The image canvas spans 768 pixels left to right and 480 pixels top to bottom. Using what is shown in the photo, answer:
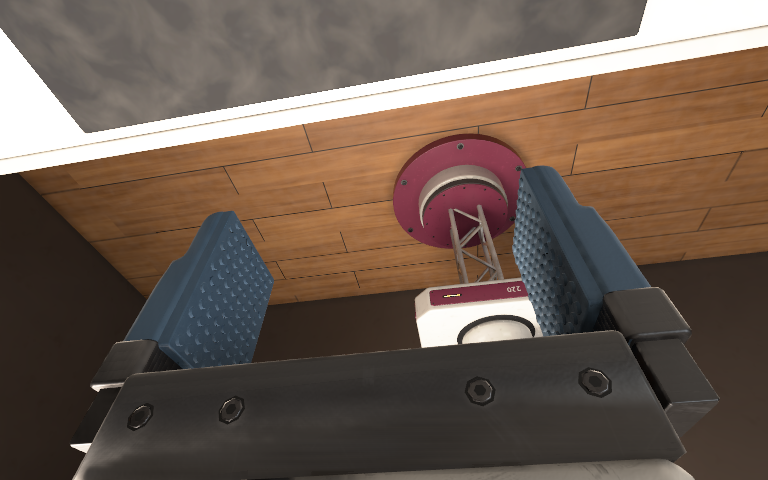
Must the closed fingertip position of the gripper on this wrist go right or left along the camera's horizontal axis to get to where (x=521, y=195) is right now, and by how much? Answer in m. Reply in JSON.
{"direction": "right", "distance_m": 0.045}

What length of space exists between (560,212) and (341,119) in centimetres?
130.1

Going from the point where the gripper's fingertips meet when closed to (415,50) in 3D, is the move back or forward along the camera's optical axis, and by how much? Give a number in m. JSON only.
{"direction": "forward", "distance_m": 0.225}

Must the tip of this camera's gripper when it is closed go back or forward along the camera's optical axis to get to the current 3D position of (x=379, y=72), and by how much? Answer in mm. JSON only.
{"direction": "forward", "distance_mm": 239}

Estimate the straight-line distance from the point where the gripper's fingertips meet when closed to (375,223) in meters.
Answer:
1.519

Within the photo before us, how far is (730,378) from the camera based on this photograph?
4.586 feet

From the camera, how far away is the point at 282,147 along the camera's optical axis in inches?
54.53

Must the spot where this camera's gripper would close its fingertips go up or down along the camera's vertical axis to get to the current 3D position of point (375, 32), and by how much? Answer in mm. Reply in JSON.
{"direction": "up", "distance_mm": 195}

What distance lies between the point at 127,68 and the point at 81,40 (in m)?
0.041

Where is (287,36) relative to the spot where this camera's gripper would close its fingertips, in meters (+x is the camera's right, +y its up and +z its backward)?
(-0.091, 0.192, -0.217)

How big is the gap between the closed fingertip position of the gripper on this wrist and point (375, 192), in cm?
141.2

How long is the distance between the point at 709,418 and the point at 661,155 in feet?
3.233

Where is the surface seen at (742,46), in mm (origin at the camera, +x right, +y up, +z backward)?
(358, 193, -362)

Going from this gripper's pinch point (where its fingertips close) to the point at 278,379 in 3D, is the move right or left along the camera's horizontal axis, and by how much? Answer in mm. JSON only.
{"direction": "left", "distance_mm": 18}

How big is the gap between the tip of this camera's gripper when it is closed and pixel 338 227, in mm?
1549

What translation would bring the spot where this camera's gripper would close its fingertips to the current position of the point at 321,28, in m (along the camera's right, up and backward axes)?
(-0.058, 0.197, -0.212)

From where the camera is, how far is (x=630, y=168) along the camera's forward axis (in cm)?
144.7

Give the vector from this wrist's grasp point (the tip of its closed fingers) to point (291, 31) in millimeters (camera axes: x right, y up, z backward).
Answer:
(-87, 195, -214)

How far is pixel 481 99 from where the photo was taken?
1257 millimetres

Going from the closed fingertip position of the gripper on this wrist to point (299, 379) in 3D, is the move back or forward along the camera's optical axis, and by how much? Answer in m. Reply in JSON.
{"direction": "back", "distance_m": 0.065}
